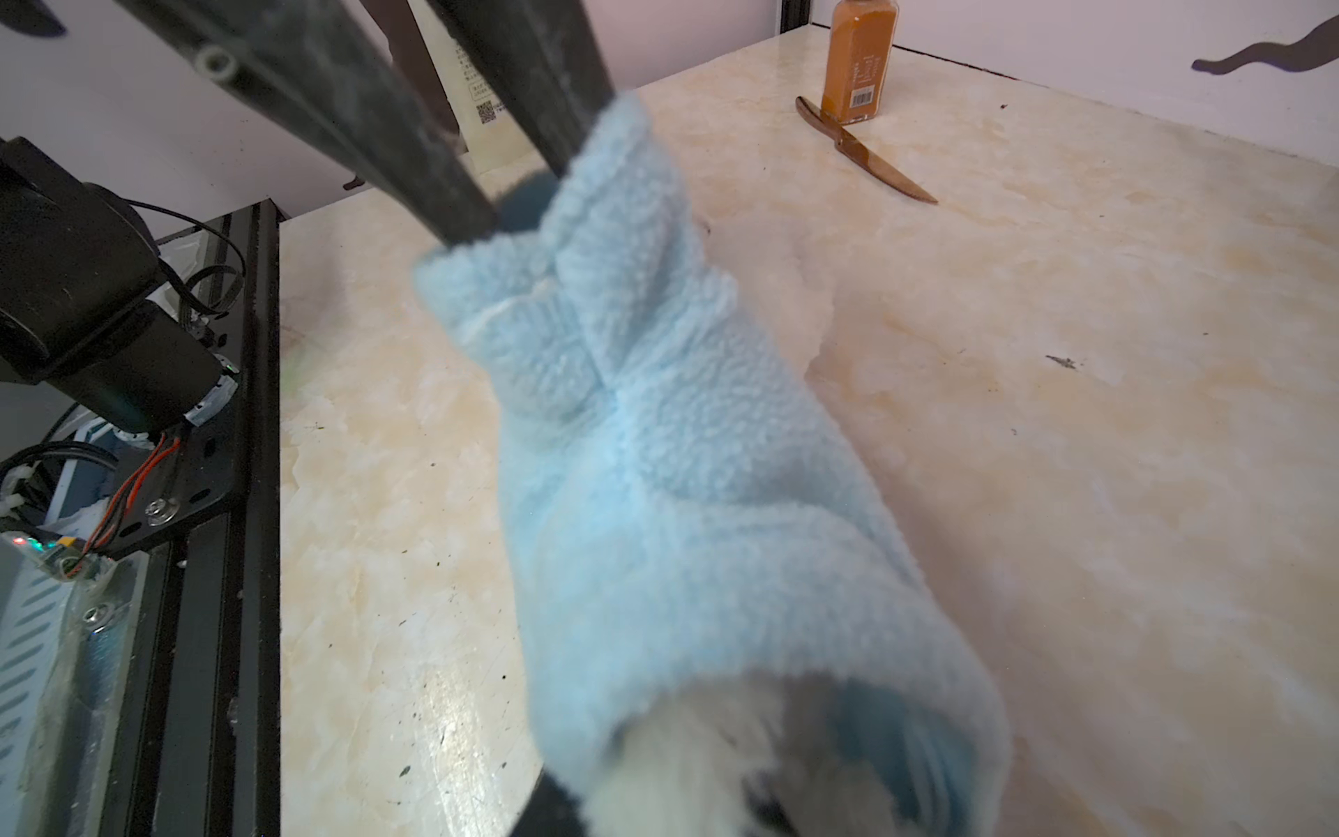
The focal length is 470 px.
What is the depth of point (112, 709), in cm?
20.6
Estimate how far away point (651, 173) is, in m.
0.060
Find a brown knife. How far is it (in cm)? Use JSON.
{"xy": [816, 117], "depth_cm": 46.3}
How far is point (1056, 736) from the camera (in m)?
0.163
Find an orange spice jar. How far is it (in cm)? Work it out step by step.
Pixel: (853, 68)
Endpoints: (828, 55), (885, 65)
Apparent size = √((885 − 828)² + (65 − 55)²) = 58 px
Physical size ≈ 5.1 cm
Depth = focal length × physical size ÷ apparent size = 470 × 5.1 ÷ 58 = 41.3 cm
